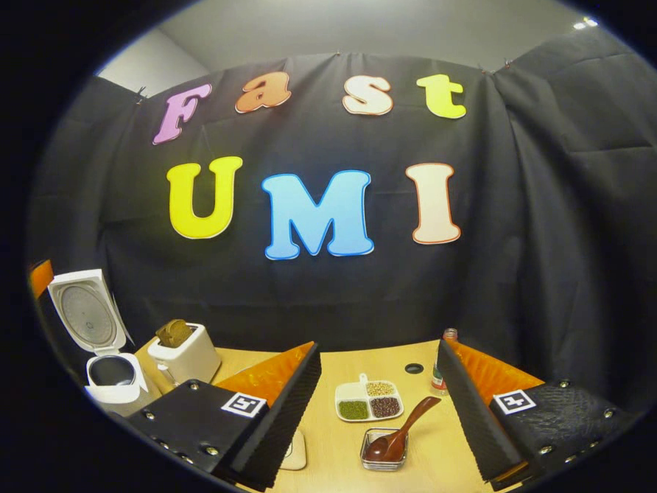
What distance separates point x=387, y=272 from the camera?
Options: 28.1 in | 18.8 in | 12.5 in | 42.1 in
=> 28.1 in
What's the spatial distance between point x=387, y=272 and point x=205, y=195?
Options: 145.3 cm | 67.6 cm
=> 67.6 cm
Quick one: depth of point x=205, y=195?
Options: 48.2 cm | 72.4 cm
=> 72.4 cm
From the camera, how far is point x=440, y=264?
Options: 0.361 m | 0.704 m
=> 0.704 m
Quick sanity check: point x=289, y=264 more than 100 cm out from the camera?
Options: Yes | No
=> No
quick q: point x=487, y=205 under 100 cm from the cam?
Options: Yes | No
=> Yes
